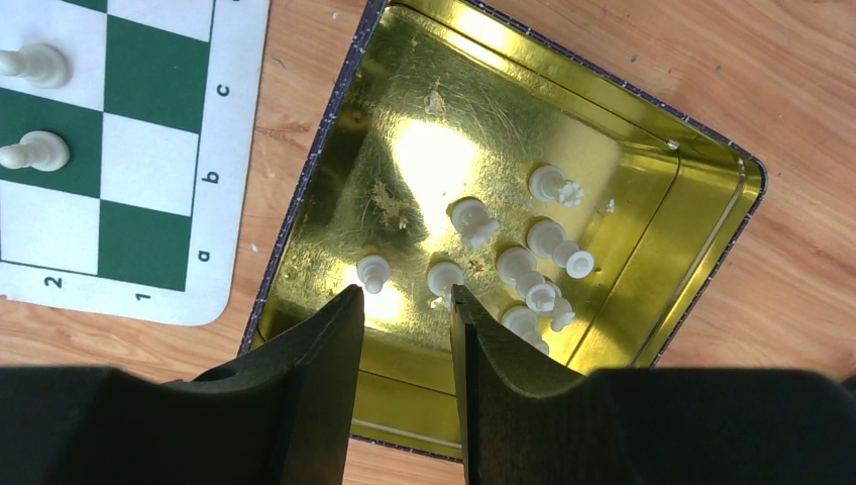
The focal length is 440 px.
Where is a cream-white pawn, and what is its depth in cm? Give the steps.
Position in the image: (39, 152)
Edges: (34, 131), (34, 168)
Size in pixels = 168 - 131 = 37 px
Actual size ≈ 1.4 cm
Distance from the camera = focal length · actual size / size in pixels = 440 · 1.4 / 37 = 16.6 cm
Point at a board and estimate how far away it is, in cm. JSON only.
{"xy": [120, 224], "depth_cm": 19.0}
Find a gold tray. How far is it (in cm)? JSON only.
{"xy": [464, 105], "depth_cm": 19.3}
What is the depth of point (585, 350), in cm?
24.0
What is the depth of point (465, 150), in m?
0.200
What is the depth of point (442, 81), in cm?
18.8
